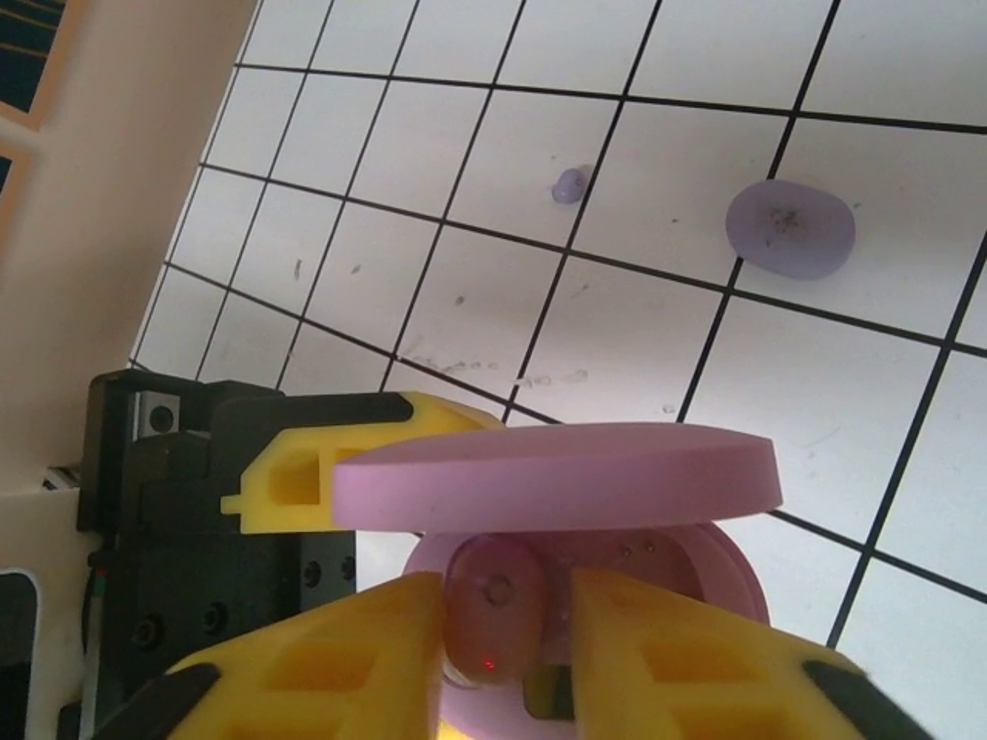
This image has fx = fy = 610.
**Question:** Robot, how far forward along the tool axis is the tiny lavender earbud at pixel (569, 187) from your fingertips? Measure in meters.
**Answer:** Estimated 0.314 meters.

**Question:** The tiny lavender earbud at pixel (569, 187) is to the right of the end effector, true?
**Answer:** Yep.

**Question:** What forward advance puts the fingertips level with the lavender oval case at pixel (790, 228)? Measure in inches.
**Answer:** It's 8.7 inches.

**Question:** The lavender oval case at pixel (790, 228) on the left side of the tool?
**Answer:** Nope.

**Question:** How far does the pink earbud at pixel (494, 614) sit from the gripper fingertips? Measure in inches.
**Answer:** Around 0.1 inches to the pink earbud at pixel (494, 614).

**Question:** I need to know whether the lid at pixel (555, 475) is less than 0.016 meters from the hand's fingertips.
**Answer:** Nope.

